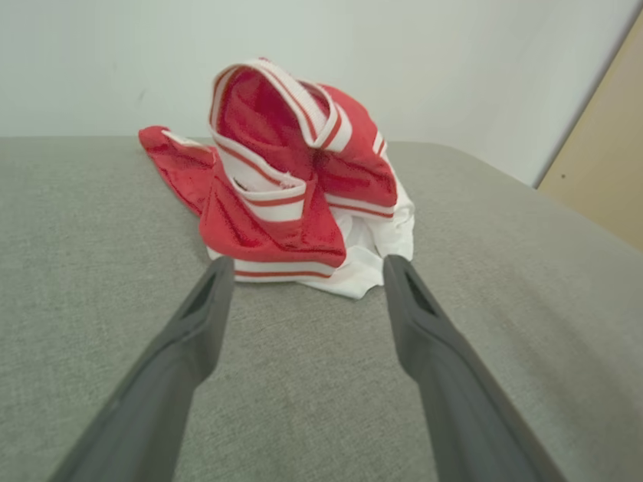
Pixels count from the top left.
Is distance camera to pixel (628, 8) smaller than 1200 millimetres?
Yes.
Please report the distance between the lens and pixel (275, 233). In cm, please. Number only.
20.5
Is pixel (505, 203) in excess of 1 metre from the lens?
No.
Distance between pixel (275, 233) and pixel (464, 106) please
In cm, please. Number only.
80.8
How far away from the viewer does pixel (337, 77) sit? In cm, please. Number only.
64.7
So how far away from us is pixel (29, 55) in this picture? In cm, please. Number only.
40.0
